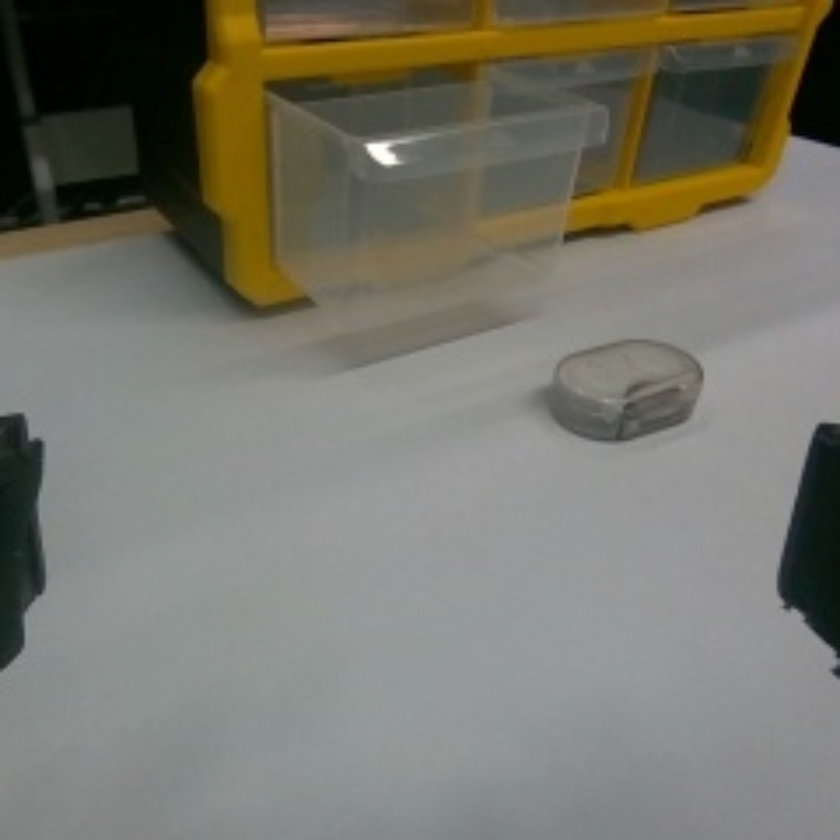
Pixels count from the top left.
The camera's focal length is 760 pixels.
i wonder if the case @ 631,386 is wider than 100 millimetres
No
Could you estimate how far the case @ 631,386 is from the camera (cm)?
29.8 centimetres
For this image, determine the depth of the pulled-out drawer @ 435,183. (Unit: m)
0.295 metres
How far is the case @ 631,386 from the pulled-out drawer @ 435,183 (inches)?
4.3 inches
